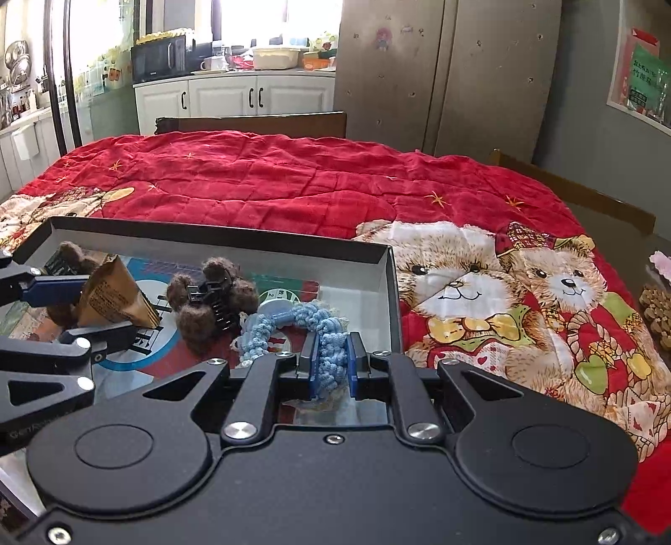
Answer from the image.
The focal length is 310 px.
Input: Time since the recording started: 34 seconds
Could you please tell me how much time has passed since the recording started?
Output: 34 seconds
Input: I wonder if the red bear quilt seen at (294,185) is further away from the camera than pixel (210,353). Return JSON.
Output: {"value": true}
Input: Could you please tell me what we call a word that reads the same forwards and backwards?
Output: It is called a palindrome.
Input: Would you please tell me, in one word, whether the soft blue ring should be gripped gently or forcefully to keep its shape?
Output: Gently
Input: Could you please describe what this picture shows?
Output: A dark gripper holds a fluffy light blue ring over a shallow box of small items, on a red quilt printed with teddy bears, with kitchen cabinets in the background.
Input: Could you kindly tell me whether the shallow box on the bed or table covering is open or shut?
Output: The shallow box is open.
